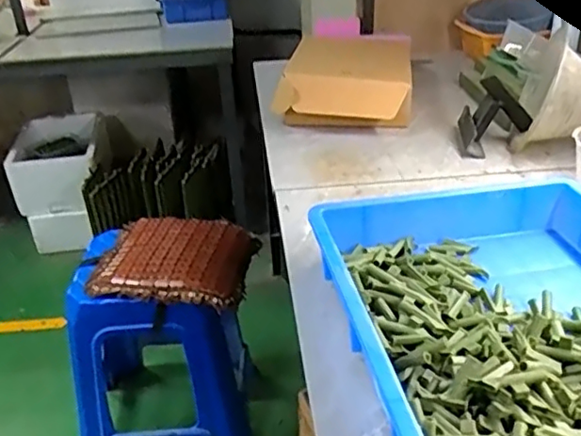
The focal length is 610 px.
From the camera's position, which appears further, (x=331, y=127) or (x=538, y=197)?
(x=331, y=127)

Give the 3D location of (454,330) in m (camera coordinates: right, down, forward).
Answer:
(0.175, 0.119, 0.648)

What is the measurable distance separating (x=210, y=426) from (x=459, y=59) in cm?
119.4

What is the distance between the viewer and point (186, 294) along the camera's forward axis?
1.156m

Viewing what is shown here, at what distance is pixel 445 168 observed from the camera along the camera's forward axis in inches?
41.77

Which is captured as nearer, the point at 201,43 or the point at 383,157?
the point at 383,157

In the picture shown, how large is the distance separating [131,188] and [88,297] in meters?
0.830

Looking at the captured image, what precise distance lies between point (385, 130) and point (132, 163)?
40.59 inches

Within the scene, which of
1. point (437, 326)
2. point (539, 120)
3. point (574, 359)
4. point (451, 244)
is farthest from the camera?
point (539, 120)

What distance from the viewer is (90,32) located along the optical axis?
202.2 centimetres

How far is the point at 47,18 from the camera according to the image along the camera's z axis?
2094 millimetres

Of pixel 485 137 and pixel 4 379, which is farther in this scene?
pixel 4 379

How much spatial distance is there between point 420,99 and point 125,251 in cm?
70.5

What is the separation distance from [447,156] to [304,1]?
1345mm

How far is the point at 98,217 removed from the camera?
6.266 ft

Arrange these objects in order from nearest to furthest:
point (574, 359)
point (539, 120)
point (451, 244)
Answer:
1. point (574, 359)
2. point (451, 244)
3. point (539, 120)

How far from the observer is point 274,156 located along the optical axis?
1.129 meters

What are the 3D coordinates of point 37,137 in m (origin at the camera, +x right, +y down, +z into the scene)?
(-0.937, -0.296, 2.268)

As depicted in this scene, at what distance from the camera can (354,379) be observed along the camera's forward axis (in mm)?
628

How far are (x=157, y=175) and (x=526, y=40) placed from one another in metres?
1.135

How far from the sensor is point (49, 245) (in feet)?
6.885

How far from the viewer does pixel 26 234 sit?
6.805 ft

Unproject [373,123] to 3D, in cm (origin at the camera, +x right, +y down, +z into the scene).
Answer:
(16.7, -19.0, 122.7)
